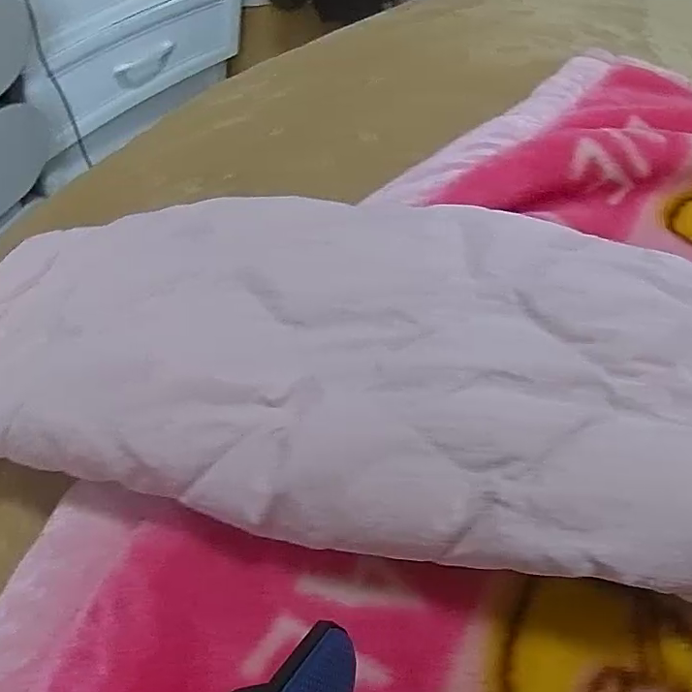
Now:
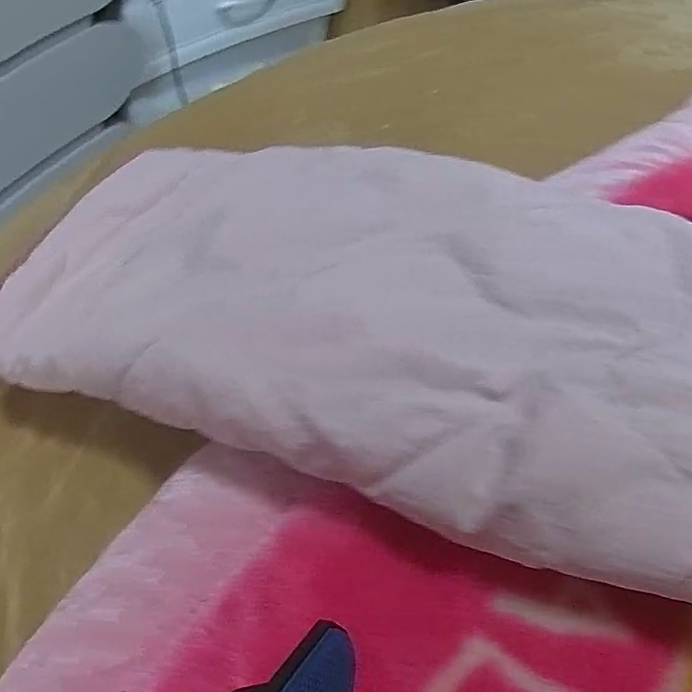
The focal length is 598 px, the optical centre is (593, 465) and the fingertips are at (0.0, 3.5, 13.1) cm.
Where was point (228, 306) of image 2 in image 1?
[73, 365]
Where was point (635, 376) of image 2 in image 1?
[397, 365]
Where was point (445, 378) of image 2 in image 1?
[226, 395]
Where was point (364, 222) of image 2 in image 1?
[180, 272]
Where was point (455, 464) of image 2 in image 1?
[238, 467]
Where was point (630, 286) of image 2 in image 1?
[412, 283]
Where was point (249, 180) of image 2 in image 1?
[98, 252]
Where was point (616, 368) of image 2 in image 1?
[383, 361]
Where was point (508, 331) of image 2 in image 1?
[290, 345]
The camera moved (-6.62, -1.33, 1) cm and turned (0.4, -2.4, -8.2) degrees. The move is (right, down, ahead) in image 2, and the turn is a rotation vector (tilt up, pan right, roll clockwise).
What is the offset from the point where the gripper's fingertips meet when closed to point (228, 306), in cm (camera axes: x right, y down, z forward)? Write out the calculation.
In image 1: (73, 365)
Lens distortion: too large to triangulate
Depth by eye: about 15.6 cm
Right of the camera: about -11.3 cm
Down from the camera: about -4.9 cm
Offset = (right, down, depth) - fingertips = (-11.3, -4.9, 15.6) - (0.0, 3.5, 13.1) = (-11.3, -8.4, 2.5) cm
Would closing now pinch that exact spot? no
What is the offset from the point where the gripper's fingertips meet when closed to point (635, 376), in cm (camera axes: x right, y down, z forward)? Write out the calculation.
In image 1: (397, 365)
Lens distortion: small
With the camera's turn undone = (397, 365) rotated by (-0.4, 2.4, 8.2) degrees = (440, 346)
Parallax in x = 440 - 635 = -195 px
Pixels from centre = 440 - 593 = -153 px
Depth = (focal length * move right - pixels from centre * move ahead) / parallax = (598 * (-6.62) - (-153) * 1) / (-195) = (-3958.76 - (-153)) / (-195) = -3805.76 / (-195) = 19.5 cm
Right of the camera = (x - centre x) * depth / focal length = (635 - 593) * 19.5 / 598 = 1.4 cm
Down from the camera = (y - centre y) * depth / focal length = (376 - 465) * 19.5 / 598 = -2.9 cm
Offset = (right, down, depth) - fingertips = (1.4, -2.9, 19.5) - (0.0, 3.5, 13.1) = (1.4, -6.4, 6.4) cm
Would closing now pinch that exact spot? no
